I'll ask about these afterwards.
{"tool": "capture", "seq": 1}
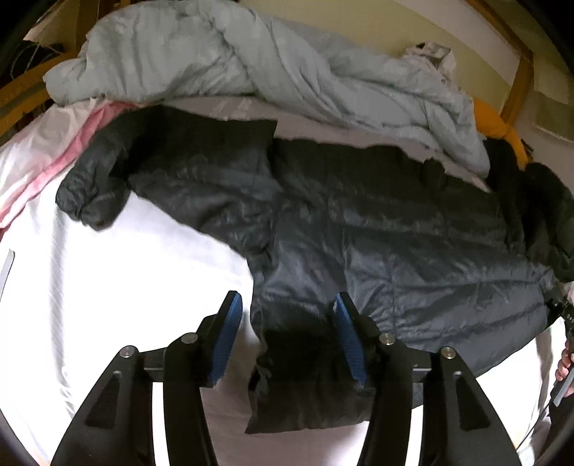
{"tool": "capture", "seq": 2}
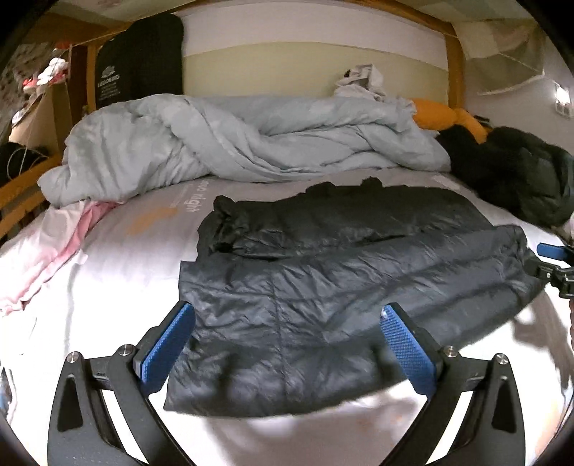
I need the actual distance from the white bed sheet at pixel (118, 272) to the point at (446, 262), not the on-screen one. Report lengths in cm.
45.9

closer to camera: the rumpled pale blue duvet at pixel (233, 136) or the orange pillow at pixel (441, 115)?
rumpled pale blue duvet

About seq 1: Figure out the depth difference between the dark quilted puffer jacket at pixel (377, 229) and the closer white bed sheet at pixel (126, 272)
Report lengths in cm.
7.1

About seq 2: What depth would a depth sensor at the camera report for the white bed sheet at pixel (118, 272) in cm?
28.3

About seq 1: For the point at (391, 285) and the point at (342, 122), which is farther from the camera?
point at (342, 122)

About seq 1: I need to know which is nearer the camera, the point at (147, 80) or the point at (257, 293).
point at (257, 293)

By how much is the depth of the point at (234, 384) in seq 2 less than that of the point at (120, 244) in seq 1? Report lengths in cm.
2.5

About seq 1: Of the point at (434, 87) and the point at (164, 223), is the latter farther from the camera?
Nope

